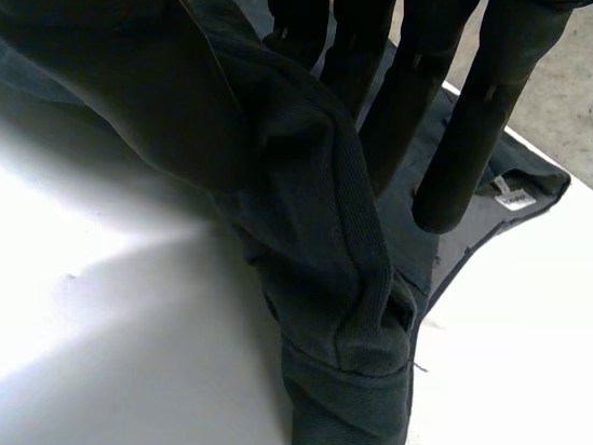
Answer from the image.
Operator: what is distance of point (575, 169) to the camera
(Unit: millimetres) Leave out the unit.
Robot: 573
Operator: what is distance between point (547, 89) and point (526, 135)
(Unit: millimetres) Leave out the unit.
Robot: 67
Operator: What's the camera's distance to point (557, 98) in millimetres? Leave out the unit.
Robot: 565
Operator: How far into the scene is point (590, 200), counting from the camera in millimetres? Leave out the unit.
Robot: 506
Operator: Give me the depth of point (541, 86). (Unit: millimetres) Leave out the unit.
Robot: 574
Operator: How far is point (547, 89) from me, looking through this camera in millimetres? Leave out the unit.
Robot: 570
